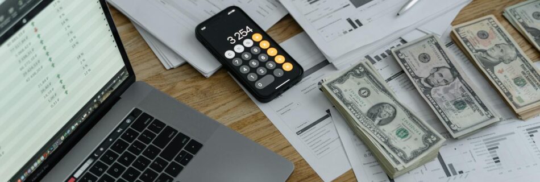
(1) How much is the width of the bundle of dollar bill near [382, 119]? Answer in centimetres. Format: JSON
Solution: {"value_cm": 6.3}
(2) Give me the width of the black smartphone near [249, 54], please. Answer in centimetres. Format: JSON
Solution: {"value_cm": 6.6}
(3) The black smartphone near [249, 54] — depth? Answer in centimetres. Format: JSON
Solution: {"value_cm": 110.6}
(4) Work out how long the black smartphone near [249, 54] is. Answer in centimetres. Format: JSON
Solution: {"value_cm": 13.0}
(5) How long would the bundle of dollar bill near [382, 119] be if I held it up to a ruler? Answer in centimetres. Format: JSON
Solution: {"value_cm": 14.6}
